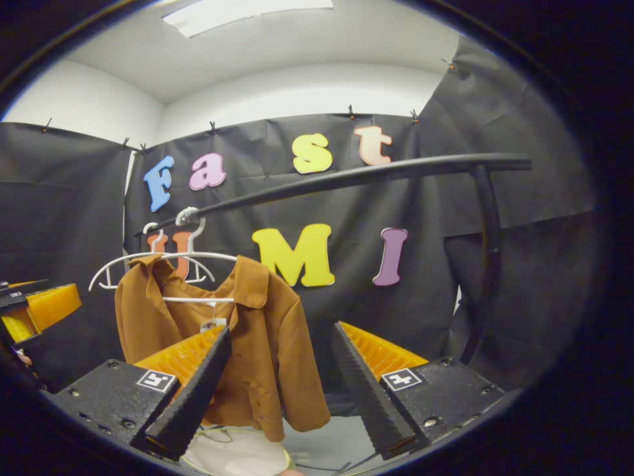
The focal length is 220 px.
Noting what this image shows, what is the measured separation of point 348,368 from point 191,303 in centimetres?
35.3

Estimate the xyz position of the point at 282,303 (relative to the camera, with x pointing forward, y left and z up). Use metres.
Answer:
(0.372, 0.060, -0.137)

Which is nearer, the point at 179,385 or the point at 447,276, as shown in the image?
the point at 179,385

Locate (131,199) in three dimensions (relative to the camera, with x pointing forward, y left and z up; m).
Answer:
(0.859, 1.060, 0.273)

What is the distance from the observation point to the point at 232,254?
2.940 ft

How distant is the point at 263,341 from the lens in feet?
1.081

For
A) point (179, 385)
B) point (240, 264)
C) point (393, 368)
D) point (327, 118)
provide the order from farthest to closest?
point (327, 118)
point (240, 264)
point (393, 368)
point (179, 385)

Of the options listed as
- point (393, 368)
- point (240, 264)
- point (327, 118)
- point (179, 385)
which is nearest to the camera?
point (179, 385)

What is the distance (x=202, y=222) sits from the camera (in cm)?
34.2

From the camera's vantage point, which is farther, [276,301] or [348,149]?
[348,149]

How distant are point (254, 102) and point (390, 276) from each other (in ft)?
5.256

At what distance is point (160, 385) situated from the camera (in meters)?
0.047

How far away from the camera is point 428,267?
98.1 centimetres

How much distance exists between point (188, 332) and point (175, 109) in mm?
2145

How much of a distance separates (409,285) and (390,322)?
22.5 cm

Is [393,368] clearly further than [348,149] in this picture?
No

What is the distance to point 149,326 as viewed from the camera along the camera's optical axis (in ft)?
0.856

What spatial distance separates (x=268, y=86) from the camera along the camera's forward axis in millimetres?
1278

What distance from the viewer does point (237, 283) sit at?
33.2 cm

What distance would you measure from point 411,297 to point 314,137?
3.531 ft

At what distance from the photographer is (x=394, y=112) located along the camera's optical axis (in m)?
1.270

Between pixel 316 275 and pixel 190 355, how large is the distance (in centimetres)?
84.9

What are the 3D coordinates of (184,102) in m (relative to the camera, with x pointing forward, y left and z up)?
(1.306, 1.154, 1.487)
